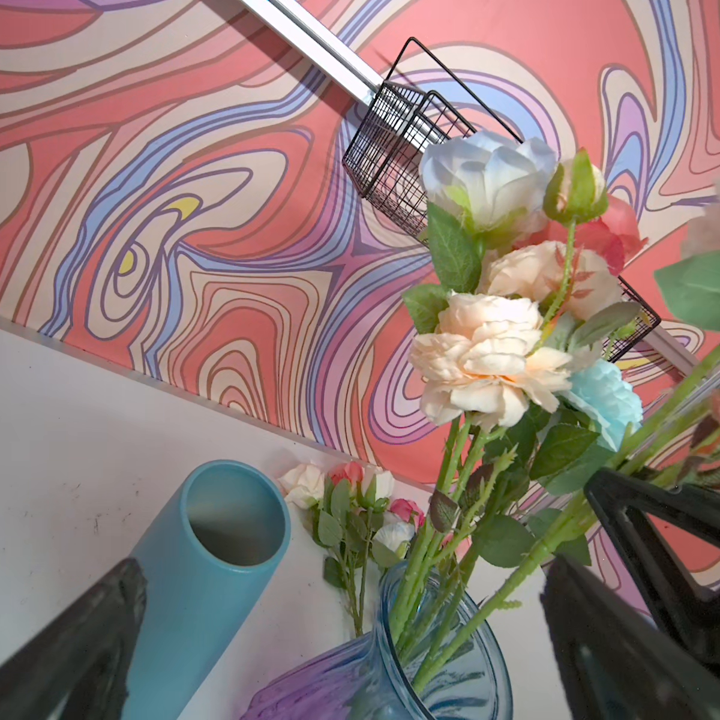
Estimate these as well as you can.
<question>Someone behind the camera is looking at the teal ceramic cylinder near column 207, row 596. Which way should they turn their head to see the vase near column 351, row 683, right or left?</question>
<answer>Right</answer>
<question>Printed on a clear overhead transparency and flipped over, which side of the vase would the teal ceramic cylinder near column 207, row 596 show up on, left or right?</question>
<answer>Right</answer>
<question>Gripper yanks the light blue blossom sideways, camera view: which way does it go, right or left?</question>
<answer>Left</answer>
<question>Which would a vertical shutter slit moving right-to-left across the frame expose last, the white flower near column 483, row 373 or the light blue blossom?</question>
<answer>The white flower</answer>
